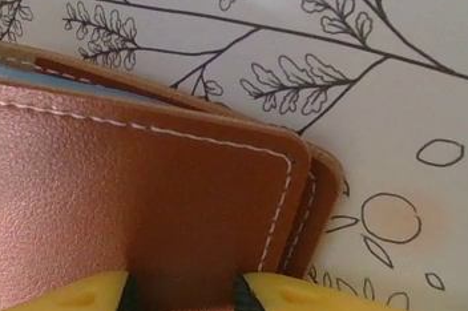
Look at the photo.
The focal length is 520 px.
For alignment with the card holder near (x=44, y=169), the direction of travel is left.
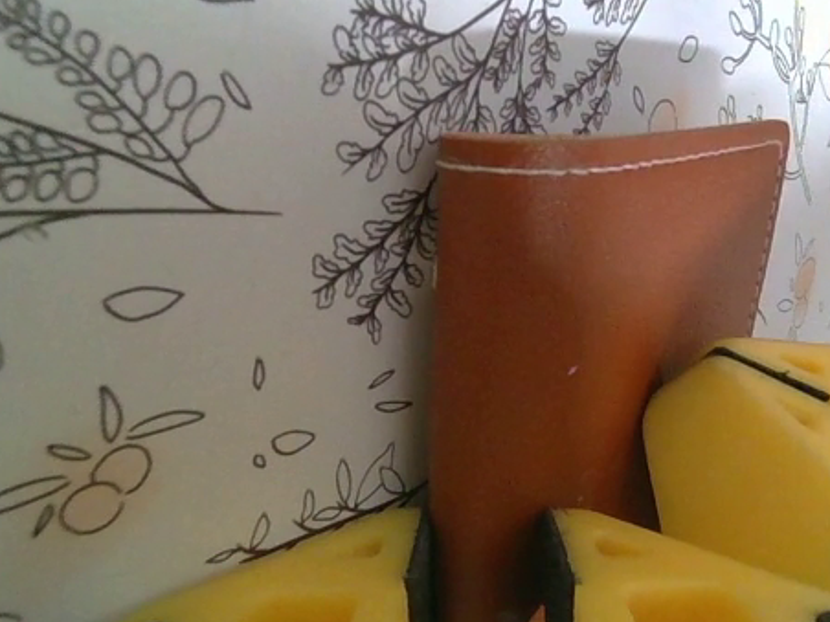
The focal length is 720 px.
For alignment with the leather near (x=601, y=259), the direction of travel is right.
